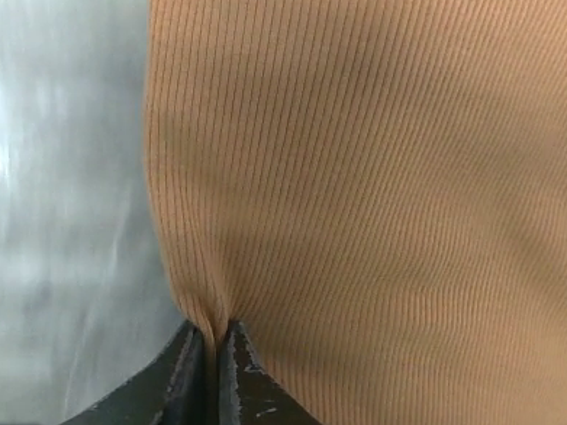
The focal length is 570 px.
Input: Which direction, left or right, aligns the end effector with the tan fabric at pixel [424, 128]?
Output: right
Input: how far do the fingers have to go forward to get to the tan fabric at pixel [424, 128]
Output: Around 3.1cm forward.
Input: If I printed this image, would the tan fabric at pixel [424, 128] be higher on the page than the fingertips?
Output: Yes.
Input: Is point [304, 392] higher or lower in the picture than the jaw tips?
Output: Point [304, 392] is lower in the picture.
